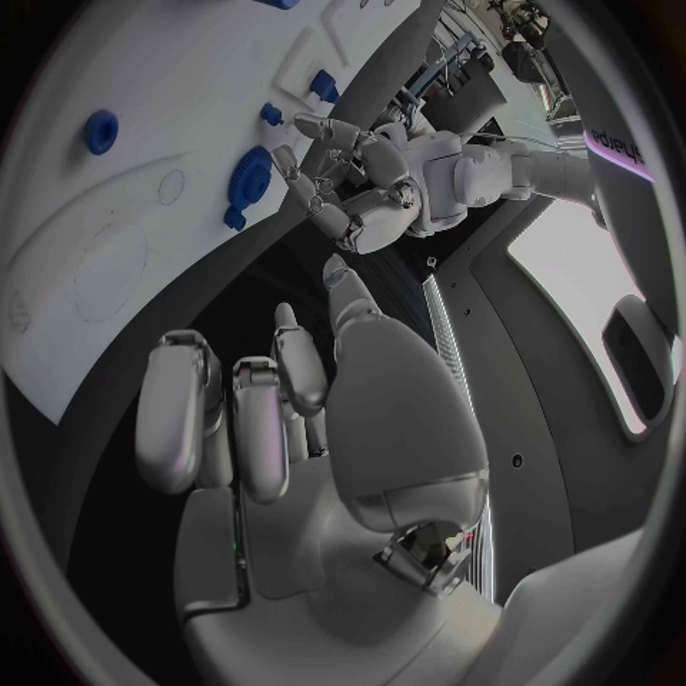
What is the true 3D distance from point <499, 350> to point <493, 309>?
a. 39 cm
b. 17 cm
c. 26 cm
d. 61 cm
a. 39 cm

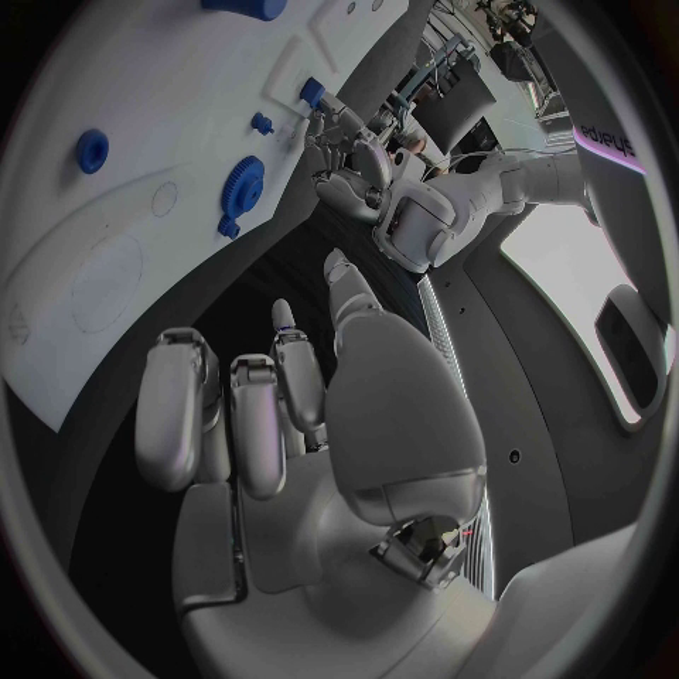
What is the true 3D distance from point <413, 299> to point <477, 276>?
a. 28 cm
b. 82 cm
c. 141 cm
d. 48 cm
b. 82 cm

